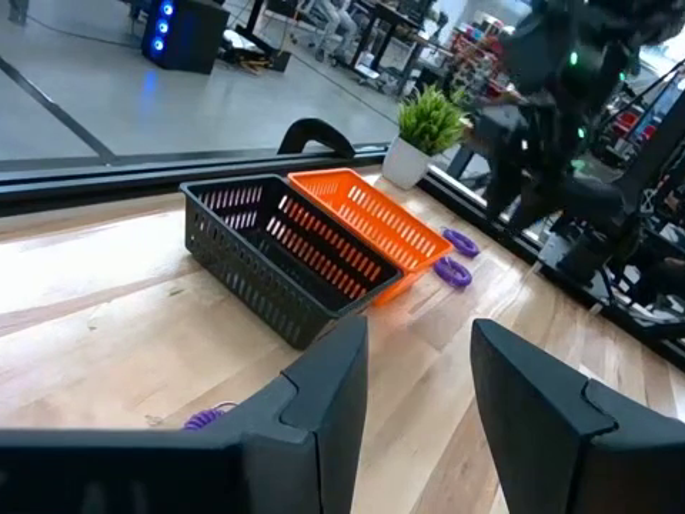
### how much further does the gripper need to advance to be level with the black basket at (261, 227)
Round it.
About 32 centimeters.

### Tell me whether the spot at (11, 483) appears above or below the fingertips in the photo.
Below.

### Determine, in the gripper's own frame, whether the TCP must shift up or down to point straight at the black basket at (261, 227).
Down.

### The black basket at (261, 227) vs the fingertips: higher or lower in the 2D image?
Higher.

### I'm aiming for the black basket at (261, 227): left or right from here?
left

